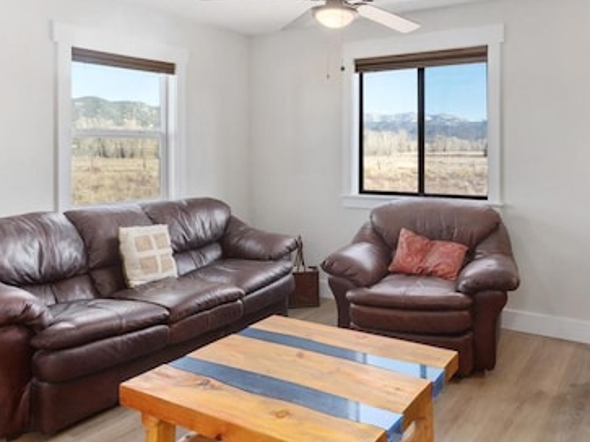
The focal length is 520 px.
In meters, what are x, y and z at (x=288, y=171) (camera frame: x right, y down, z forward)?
(-0.04, -0.48, 4.96)

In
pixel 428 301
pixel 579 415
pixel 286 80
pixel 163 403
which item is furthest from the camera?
pixel 286 80

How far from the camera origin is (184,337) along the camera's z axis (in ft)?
10.2

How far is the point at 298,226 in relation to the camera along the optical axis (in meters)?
4.93

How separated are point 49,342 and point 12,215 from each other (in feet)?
4.30

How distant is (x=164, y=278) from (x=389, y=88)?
2391 millimetres

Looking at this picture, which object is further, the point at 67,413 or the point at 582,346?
the point at 582,346

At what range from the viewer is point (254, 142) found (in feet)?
16.9

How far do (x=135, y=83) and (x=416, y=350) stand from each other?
10.4ft

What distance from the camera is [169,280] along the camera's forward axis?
3557mm

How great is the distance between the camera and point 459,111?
402cm

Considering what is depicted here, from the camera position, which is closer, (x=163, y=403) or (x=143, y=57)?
(x=163, y=403)

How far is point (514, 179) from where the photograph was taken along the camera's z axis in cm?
369

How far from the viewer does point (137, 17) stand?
4.09m

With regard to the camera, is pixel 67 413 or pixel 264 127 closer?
pixel 67 413

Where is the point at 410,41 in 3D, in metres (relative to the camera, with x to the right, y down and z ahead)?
(0.94, -1.45, 4.05)

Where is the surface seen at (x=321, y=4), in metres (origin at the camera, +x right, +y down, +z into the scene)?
(0.15, -1.19, 2.80)

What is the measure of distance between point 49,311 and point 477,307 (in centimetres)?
235

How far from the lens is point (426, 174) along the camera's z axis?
4.25 metres

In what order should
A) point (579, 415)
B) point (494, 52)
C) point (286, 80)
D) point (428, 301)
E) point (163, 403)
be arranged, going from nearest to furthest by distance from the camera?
point (163, 403) < point (579, 415) < point (428, 301) < point (494, 52) < point (286, 80)

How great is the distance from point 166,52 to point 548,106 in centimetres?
300

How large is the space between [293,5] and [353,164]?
1.42m

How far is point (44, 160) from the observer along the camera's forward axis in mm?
3697
